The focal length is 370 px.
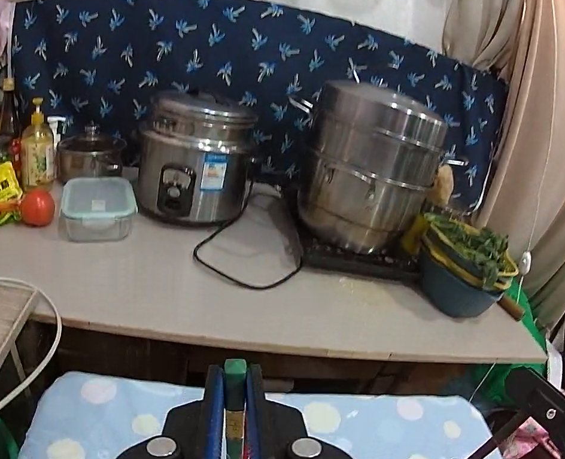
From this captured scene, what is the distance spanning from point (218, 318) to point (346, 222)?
32.5 centimetres

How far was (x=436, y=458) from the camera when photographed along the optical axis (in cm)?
41.9

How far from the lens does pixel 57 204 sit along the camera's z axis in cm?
71.4

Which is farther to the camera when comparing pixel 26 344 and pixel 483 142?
pixel 483 142

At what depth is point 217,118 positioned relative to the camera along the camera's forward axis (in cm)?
68.6

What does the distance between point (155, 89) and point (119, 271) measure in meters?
0.55

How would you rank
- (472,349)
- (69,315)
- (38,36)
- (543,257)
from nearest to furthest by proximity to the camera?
(69,315), (472,349), (38,36), (543,257)

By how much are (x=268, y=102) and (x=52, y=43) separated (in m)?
0.62

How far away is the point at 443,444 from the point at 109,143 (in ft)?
3.09

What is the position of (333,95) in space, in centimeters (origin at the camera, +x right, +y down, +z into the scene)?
(10.3, -26.0, 67.8)

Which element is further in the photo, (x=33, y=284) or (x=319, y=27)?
(x=319, y=27)

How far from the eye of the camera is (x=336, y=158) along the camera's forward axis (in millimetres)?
689

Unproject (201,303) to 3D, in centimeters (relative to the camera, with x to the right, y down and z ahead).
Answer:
(-12.7, 11.5, 55.9)

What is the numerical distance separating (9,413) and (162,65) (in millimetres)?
872

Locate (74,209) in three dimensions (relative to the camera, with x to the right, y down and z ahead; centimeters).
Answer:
(-37.8, -4.7, 60.0)

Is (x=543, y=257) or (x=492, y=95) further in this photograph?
(x=543, y=257)

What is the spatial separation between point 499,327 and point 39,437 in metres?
0.92

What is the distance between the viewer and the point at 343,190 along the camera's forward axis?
2.264 feet

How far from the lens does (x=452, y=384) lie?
93.6 cm

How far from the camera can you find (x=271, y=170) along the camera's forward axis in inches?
42.36

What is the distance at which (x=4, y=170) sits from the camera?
629mm

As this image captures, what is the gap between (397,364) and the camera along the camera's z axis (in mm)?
792

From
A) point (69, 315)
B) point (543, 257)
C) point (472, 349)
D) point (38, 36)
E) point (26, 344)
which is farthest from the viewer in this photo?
point (543, 257)
